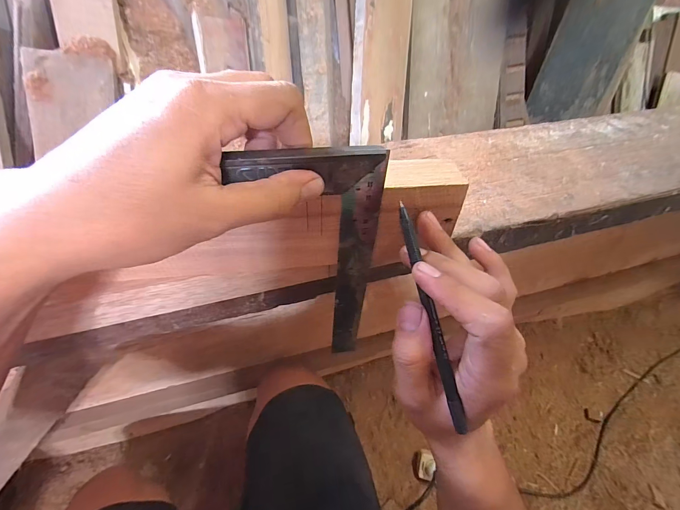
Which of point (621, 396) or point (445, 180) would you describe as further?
point (621, 396)

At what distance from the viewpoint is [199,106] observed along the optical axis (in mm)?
141

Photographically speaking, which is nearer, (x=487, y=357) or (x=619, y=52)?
(x=487, y=357)

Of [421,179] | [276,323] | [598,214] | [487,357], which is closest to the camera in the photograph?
[487,357]

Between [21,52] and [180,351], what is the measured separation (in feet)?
2.69

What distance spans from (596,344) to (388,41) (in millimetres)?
1058

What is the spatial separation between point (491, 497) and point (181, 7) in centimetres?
116.0

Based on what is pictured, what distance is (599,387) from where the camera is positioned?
95.5 cm

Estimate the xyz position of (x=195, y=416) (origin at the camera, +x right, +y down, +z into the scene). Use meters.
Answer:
(-0.331, 0.369, 0.762)

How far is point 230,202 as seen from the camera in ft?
0.53

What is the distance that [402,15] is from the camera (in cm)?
86.5

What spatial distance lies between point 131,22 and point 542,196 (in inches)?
42.43

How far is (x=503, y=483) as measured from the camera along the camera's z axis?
0.896 ft

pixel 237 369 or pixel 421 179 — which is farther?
pixel 237 369

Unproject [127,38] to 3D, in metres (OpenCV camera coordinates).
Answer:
(-0.559, -0.568, 0.875)

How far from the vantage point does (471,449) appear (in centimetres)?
25.1

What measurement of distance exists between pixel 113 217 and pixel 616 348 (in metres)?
1.32

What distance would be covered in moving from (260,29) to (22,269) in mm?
922

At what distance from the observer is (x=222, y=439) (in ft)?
2.48

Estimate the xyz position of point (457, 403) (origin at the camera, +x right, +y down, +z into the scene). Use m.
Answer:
(0.069, 0.088, 0.197)

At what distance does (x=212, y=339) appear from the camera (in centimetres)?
56.8

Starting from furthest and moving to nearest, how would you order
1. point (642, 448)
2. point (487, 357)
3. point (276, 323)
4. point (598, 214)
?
point (642, 448), point (276, 323), point (598, 214), point (487, 357)

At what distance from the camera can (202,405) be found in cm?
76.0
